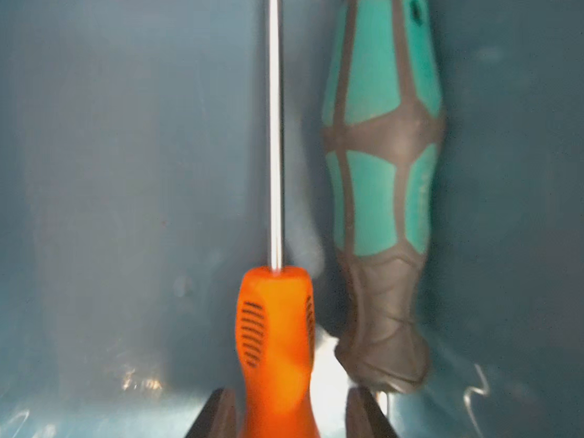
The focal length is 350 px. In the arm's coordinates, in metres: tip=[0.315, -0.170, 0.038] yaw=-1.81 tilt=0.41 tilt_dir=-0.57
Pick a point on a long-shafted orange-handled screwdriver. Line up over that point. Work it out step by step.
Long-shafted orange-handled screwdriver: pixel (278, 340)
Going straight down, the gripper lands at: (271, 394)
Gap right in the picture ≈ 0.001 m
Gap up in the picture ≈ 0.017 m
Picture right, in the arm's axes = (cos(yaw), sin(yaw)) = (cos(-1.81), sin(-1.81)) = (-0.237, -0.972)
Picture up, in the arm's axes = (-sin(yaw), cos(yaw)) = (0.972, -0.237)
Move = gap right × picture right + gap up × picture up = 0.001 × (-0.237, -0.972) + 0.017 × (0.972, -0.237) = (0.016, -0.005) m
Target = tip + move = (0.315, -0.170) + (0.016, -0.005) = (0.331, -0.175) m
Length of the move = √(0.016² + (-0.005)²) = 0.017 m
Lined up to begin with (within 0.02 m)? 0.017 < 0.02, so yes
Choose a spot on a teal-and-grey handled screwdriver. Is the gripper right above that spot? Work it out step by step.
Teal-and-grey handled screwdriver: pixel (382, 166)
Going straight down, the gripper lands at: (271, 394)
Gap right in the picture ≈ 0.025 m
Gap up in the picture ≈ 0.058 m
Picture right, in the arm's axes = (cos(yaw), sin(yaw)) = (cos(-1.81), sin(-1.81)) = (-0.237, -0.972)
Picture up, in the arm's axes = (-sin(yaw), cos(yaw)) = (0.972, -0.237)
Move = gap right × picture right + gap up × picture up = 0.025 × (-0.237, -0.972) + 0.058 × (0.972, -0.237) = (0.050, -0.038) m
Target = tip + move = (0.315, -0.170) + (0.050, -0.038) = (0.365, -0.208) m
Length of the move = √(0.050² + (-0.038)²) = 0.063 m
Lined up (within 0.02 m)? 0.063 ≥ 0.02, so no
